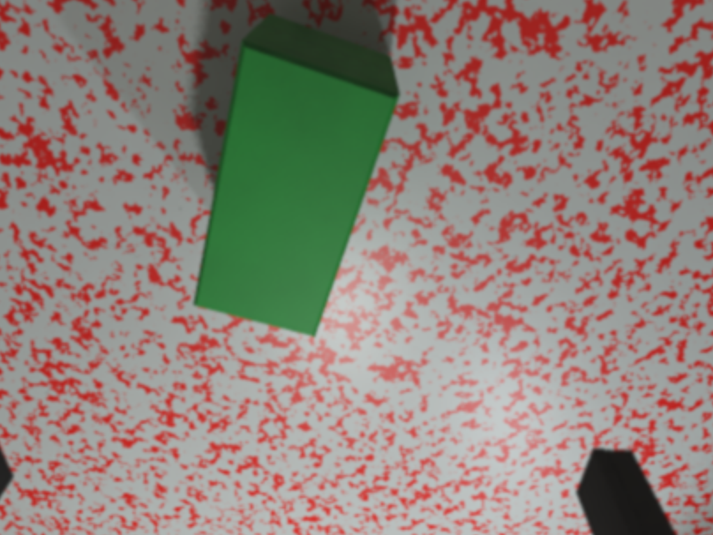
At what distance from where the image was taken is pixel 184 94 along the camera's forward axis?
0.23 meters

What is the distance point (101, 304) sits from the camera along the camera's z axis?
272mm

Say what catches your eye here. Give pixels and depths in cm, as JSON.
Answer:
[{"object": "block", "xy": [292, 172], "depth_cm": 17.6}]

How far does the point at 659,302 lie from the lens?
0.27m

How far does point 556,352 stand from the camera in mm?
285

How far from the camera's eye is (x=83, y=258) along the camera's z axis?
260mm

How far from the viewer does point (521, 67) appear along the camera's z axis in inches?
8.67

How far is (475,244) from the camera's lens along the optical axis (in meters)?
0.26

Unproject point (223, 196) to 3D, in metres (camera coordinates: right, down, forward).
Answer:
(-0.042, -0.022, 0.180)

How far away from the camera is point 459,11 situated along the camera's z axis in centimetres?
21.1

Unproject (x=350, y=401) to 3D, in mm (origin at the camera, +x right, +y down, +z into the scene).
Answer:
(-4, 74, 303)
